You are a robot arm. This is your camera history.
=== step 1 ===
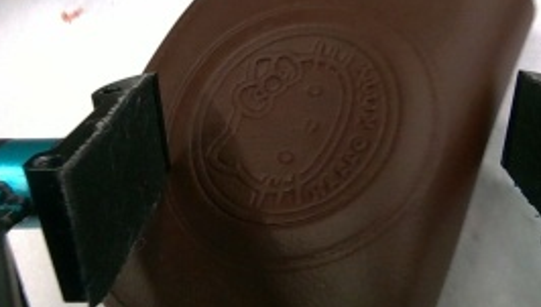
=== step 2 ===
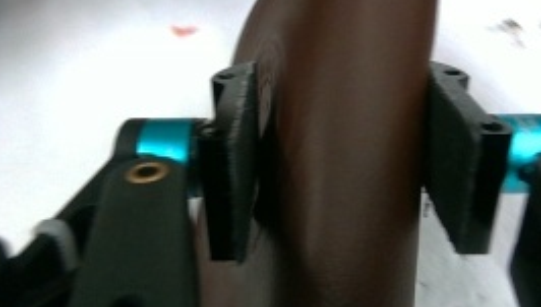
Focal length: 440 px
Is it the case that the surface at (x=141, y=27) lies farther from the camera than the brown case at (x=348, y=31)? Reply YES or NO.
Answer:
YES
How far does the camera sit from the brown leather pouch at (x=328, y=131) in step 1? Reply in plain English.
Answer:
It's 9.0 cm away.
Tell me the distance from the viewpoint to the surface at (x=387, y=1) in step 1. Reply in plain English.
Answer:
Maybe 9.5 cm.
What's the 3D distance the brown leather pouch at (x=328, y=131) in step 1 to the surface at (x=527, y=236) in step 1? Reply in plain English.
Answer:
It's about 5.1 cm.
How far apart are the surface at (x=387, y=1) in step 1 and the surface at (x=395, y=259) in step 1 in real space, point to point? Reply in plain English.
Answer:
~5.5 cm
